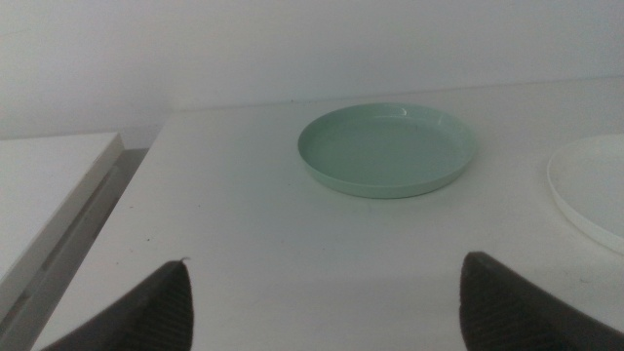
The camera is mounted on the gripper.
- With a reach of 0.75m from the fingertips, would the gripper be unable to touch the shallow round white bowl seen at (595, 190) without moving the arm?
A) Yes
B) No
- B) No
- Which horizontal direction does the shallow round white bowl seen at (595, 190) take toward the shallow round mint-green bowl seen at (387, 149) in this image, right or left?
A) left
B) right
- A) left
